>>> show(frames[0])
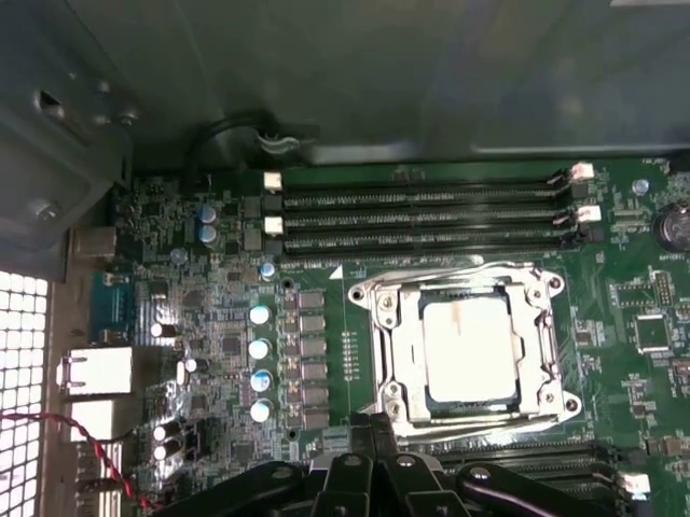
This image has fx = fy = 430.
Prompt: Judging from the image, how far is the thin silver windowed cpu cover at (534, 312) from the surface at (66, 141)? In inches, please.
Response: It's about 7.6 in.

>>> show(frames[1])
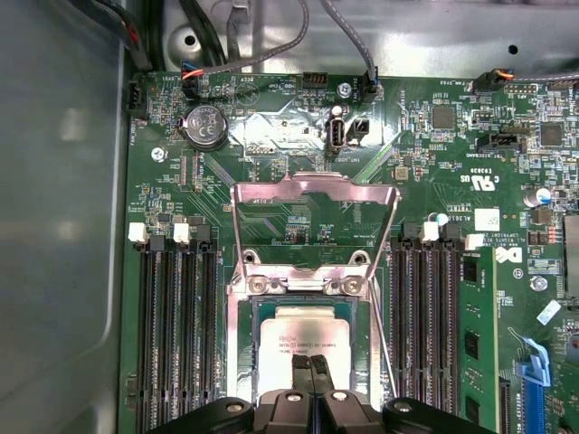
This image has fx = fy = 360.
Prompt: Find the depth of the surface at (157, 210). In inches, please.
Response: Estimated at 7.1 in.

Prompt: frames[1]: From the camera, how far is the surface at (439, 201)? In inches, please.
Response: The surface at (439, 201) sits about 7.2 in away.

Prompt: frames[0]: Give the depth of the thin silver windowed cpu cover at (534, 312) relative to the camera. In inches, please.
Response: Depth: 7.7 in.

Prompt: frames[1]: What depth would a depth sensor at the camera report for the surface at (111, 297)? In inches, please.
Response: Around 6.7 in.

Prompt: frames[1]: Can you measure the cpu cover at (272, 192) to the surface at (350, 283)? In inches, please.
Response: My estimate is 2.9 in.

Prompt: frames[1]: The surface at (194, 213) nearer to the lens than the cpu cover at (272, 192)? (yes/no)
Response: no

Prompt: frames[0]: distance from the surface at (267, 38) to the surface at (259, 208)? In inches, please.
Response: About 3.3 in, straight-line.

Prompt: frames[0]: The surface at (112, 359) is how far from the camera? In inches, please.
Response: I'd say 6.3 in.

